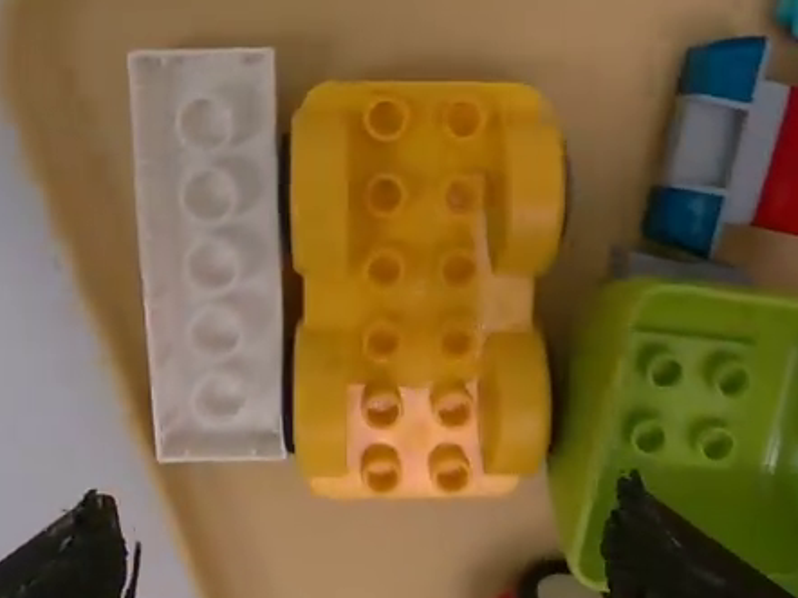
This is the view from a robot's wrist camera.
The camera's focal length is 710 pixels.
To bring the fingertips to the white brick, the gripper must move 3.3 cm to the left, 0.6 cm up and 7.9 cm forward.
